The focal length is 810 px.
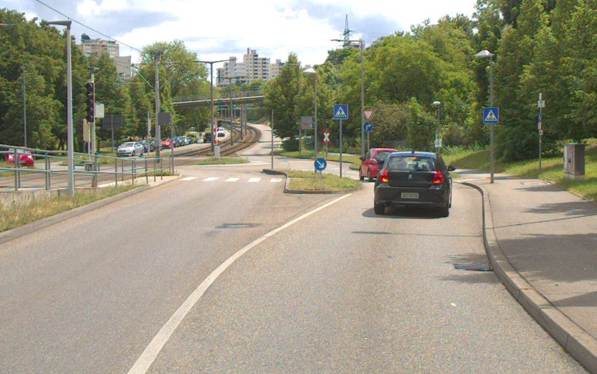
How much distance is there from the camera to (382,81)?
77392 millimetres

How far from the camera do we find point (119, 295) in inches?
336

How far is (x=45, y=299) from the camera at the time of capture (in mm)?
8355

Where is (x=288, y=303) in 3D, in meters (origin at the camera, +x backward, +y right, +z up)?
(-8.16, -0.10, -1.11)

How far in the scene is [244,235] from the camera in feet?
45.7

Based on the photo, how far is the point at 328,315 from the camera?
7629mm

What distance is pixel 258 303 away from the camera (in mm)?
8136

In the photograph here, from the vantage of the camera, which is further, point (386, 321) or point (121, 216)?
point (121, 216)

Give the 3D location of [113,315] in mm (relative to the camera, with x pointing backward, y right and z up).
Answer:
(-7677, -1732, -1141)

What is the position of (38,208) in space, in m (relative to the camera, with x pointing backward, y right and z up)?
(-16.96, -5.42, -0.41)

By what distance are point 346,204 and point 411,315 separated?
45.2 ft

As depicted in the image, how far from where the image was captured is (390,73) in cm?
7655

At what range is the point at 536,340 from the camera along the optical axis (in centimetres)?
673

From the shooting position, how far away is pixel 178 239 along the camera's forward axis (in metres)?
13.6

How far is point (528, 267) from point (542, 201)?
37.4 feet

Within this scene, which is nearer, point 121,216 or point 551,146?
point 121,216

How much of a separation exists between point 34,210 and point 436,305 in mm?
10866

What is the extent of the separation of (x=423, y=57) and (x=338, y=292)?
231 feet

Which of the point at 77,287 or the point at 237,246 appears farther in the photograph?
the point at 237,246

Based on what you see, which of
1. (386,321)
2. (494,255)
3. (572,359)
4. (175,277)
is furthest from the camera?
(494,255)

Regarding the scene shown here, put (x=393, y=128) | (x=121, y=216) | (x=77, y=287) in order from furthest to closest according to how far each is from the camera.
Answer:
(x=393, y=128) > (x=121, y=216) > (x=77, y=287)

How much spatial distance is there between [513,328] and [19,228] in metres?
9.53

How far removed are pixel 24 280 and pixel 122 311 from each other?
2.22 m
